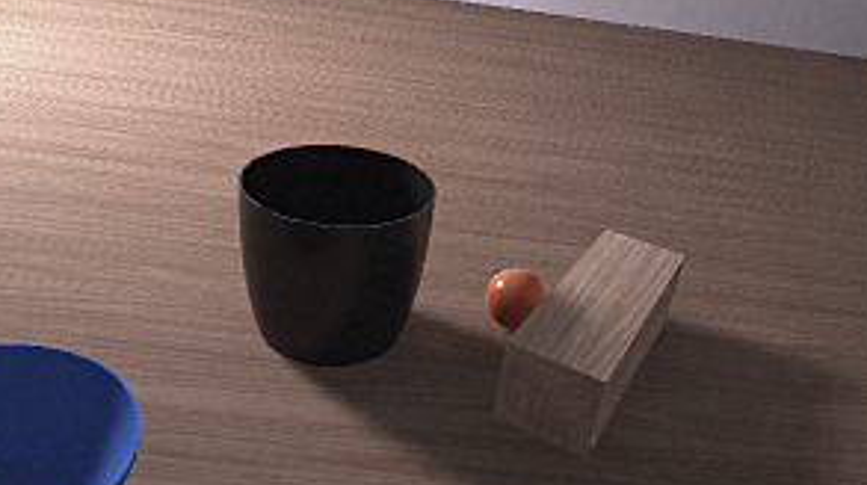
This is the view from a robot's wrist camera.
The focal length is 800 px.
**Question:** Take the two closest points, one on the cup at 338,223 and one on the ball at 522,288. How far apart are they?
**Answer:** Approximately 0.04 m

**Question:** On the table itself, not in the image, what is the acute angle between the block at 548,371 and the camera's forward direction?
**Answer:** Approximately 26 degrees

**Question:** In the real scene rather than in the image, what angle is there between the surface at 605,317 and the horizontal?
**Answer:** Approximately 0 degrees

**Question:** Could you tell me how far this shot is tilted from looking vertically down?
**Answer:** Approximately 62 degrees

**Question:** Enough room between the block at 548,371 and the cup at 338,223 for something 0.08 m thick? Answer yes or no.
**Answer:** No

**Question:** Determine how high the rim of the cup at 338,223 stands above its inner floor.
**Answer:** Approximately 0.08 m

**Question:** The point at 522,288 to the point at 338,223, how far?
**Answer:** Approximately 0.11 m

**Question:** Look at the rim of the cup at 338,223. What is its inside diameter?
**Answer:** Approximately 0.09 m

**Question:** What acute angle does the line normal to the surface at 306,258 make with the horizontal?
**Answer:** Approximately 2 degrees

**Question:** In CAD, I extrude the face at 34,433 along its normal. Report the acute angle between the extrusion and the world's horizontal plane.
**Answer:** Approximately 42 degrees

